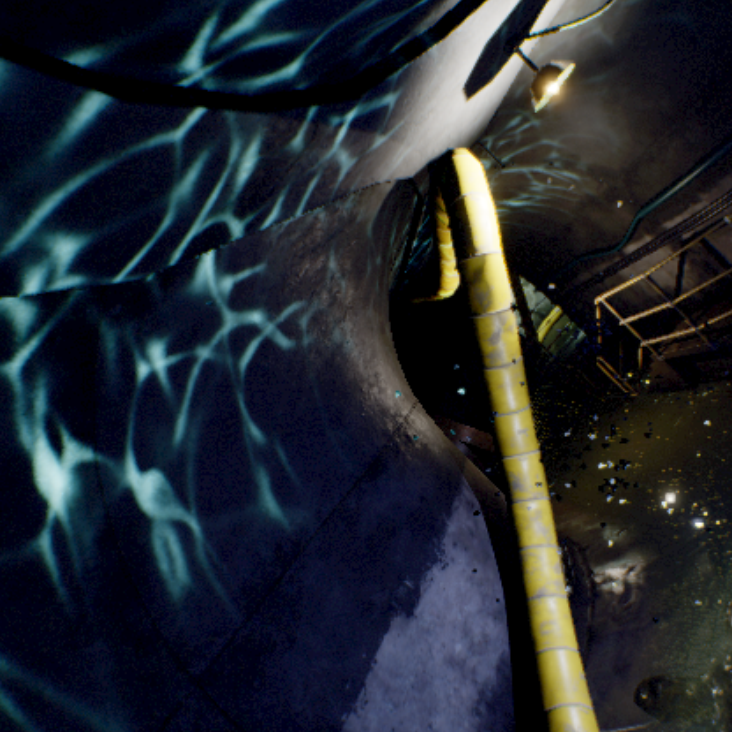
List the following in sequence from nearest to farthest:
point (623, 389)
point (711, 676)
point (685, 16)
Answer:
point (711, 676) < point (685, 16) < point (623, 389)

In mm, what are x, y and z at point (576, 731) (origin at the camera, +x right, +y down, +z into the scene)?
(1556, 2703, 3734)

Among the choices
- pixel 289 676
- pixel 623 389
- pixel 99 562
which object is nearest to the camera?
pixel 99 562

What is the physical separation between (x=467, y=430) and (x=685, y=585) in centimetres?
450

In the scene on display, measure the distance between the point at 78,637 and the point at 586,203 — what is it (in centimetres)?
879

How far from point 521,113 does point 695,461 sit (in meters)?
4.84

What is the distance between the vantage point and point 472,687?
430cm

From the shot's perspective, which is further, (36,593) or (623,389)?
(623,389)

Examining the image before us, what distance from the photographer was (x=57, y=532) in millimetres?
2811

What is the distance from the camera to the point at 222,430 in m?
3.90

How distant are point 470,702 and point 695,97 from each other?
6.75 m

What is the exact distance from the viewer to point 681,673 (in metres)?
4.17

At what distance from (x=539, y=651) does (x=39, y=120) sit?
4.62 m

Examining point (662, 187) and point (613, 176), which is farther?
point (613, 176)

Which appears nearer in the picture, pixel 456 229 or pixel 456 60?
pixel 456 60

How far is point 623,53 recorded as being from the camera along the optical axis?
6127mm

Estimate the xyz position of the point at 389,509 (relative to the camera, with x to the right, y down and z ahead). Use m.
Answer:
(0.23, 1.29, 4.93)

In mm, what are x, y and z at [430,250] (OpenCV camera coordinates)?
(1244, -2074, 10597)

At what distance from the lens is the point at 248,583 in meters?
3.78

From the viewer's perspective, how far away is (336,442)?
4.87 m

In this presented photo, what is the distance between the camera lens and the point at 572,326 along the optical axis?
20.8 metres

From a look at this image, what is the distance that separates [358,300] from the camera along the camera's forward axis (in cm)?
546

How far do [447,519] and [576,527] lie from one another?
10.1 feet
